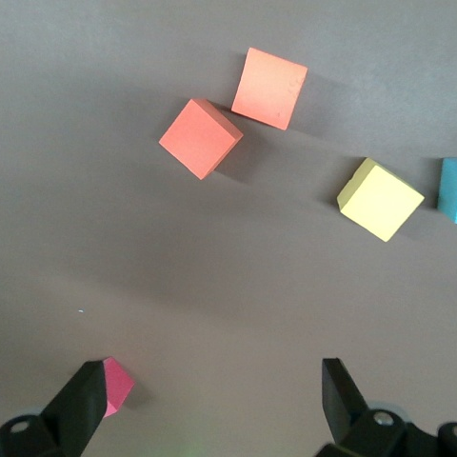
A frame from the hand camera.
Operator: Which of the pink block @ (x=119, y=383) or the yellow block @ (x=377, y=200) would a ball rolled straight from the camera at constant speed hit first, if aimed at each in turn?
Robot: the yellow block
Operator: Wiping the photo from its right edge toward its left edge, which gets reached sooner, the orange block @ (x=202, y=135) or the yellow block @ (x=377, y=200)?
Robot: the yellow block
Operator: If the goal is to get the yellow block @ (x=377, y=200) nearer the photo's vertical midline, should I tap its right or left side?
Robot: right
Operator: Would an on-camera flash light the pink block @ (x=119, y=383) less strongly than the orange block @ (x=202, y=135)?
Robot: yes
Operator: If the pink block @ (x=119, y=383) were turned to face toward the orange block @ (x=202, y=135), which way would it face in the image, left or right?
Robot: right
